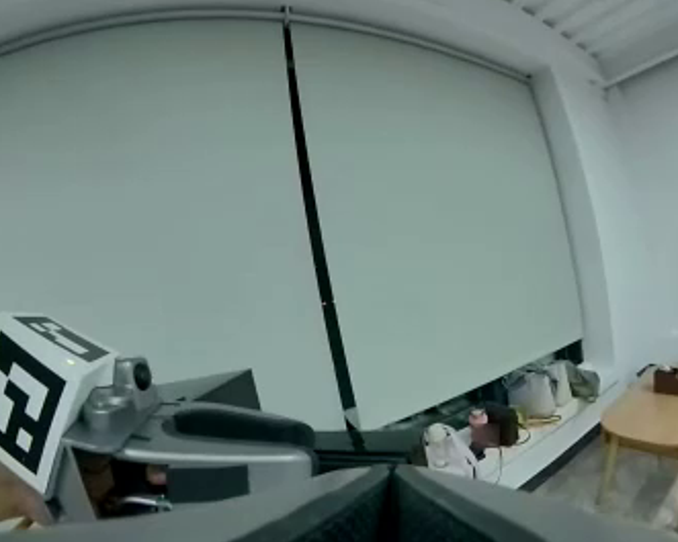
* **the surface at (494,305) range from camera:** 5 feet
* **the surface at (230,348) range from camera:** 4 feet
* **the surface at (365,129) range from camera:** 5 feet
